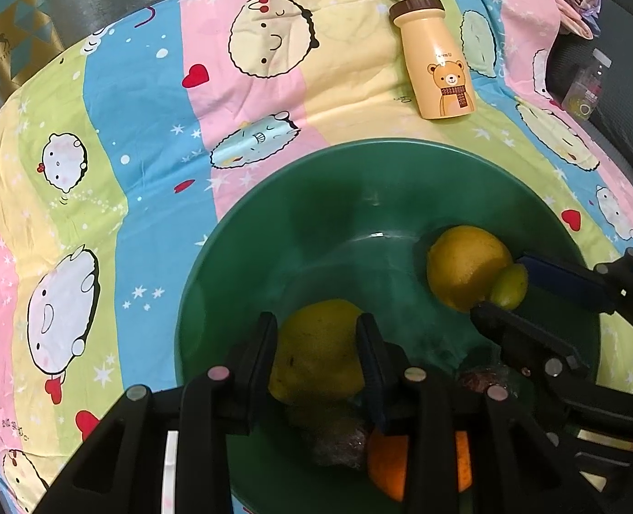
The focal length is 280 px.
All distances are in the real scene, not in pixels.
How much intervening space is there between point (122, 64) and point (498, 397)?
37.1 cm

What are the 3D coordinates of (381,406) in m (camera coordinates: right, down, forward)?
(0.018, 0.043, 0.070)

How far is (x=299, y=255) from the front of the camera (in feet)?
0.59

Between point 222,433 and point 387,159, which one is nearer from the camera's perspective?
point 222,433

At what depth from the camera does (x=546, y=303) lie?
122mm

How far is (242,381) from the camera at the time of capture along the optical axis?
0.08m

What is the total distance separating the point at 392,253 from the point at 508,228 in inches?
3.17

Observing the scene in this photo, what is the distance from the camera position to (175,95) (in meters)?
0.22

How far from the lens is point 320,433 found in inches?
4.97

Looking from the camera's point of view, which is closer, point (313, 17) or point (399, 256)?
point (399, 256)

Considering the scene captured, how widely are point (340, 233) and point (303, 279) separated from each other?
39mm

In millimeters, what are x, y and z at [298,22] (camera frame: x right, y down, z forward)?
(-19, -237, 209)

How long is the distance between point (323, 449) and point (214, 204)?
0.22 m

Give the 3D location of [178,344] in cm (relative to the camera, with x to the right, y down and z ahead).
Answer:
(-6.1, 3.9, 10.8)

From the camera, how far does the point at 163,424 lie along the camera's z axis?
63mm

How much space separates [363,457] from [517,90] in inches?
21.09

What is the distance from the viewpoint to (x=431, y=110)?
24.6 centimetres

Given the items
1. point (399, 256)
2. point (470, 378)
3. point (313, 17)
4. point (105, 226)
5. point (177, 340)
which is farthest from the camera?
point (105, 226)

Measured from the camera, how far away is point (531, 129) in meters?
0.26

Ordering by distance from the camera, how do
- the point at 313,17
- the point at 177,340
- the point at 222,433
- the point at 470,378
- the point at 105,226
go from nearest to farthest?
1. the point at 222,433
2. the point at 177,340
3. the point at 470,378
4. the point at 313,17
5. the point at 105,226

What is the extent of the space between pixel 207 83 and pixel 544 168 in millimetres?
369

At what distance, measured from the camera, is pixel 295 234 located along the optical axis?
6.64 inches

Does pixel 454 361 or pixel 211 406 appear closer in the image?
pixel 211 406
